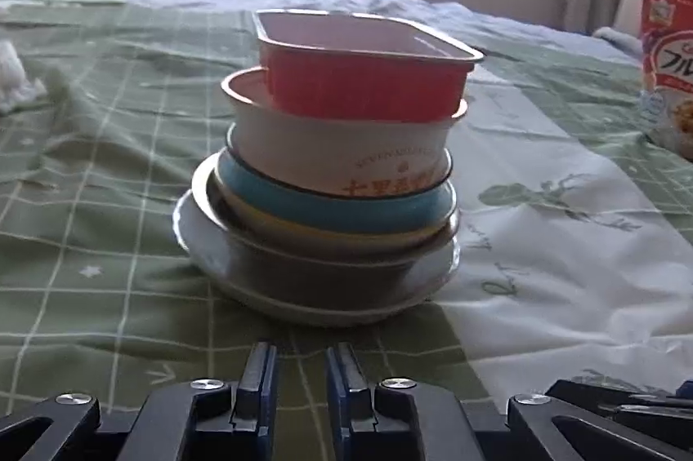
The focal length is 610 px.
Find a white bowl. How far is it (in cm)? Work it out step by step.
Pixel: (358, 159)
Endpoints: (235, 121), (448, 155)
Size in the image = sqrt((448 - 235)**2 + (155 - 121)**2) = 216 px
Real size ~ 12.4 cm
Distance = focal length * real size / size in the image = 610 * 12.4 / 216 = 35.0 cm
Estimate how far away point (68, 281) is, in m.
0.370
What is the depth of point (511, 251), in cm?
46.2
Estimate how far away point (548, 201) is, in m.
0.550
